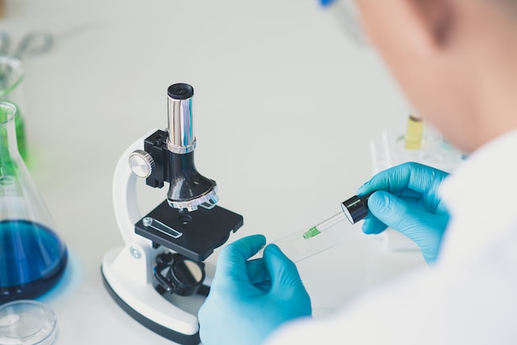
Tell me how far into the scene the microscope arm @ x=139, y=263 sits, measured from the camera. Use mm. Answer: 984 millimetres.
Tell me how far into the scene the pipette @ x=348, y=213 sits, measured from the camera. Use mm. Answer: 942 millimetres.
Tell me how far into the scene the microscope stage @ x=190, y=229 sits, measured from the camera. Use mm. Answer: 947 millimetres.
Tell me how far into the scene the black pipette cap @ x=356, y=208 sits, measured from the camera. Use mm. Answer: 942 millimetres.
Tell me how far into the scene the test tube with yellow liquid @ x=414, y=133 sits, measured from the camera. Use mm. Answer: 1124 millimetres.
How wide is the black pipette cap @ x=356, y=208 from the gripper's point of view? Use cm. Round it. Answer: Somewhere near 2 centimetres.
